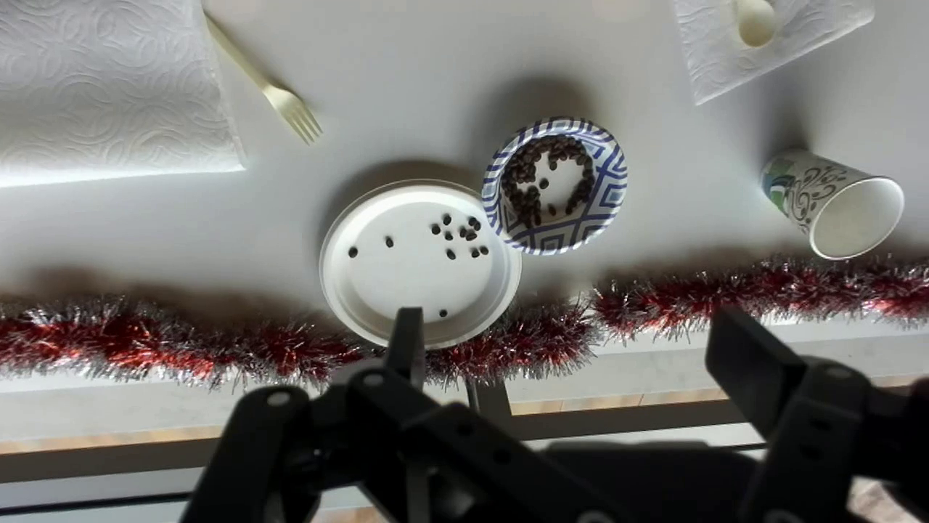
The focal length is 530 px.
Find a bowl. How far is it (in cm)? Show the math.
Pixel: (608, 179)
Edges: (486, 213), (624, 158)
Size in the image = sqrt((624 - 486)**2 + (213 - 158)**2) = 149 px
Actual size ~ 14.8 cm
Depth = focal length * actual size / size in the image = 530 * 14.8 / 149 = 52.6 cm
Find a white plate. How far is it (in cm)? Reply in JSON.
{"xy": [399, 280], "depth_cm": 61.6}
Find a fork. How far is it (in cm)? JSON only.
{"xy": [281, 98], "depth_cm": 49.1}
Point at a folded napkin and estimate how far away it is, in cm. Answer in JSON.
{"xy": [109, 87], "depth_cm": 47.0}
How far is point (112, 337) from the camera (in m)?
0.571
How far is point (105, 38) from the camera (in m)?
0.450
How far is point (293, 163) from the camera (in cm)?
53.3
